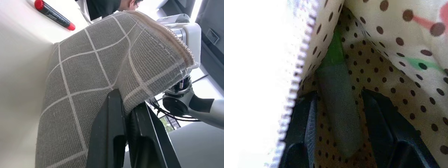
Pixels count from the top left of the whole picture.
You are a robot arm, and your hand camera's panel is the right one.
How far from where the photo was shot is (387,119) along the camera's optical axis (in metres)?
0.068

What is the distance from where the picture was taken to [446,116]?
0.261ft

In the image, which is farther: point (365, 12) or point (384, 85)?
point (384, 85)

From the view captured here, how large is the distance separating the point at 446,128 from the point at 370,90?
45mm

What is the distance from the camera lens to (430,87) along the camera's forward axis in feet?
0.269

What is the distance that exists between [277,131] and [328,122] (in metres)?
0.052

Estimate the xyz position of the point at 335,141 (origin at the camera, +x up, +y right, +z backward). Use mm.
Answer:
(-43, 0, -111)

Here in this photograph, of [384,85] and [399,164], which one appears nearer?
[399,164]

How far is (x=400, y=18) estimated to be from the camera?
64 mm

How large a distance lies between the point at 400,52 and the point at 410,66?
0.44 inches

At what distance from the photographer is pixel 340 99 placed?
0.105m

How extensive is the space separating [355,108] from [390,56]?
0.148 ft

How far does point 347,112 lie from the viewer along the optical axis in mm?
106

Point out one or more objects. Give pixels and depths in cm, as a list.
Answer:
- green marker [337, 101]: 10.5 cm

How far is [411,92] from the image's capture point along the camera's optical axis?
91mm

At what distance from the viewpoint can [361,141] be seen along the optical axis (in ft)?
0.364

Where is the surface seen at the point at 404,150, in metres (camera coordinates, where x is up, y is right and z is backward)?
(-0.027, 0.028, -0.061)

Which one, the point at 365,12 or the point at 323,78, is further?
the point at 323,78
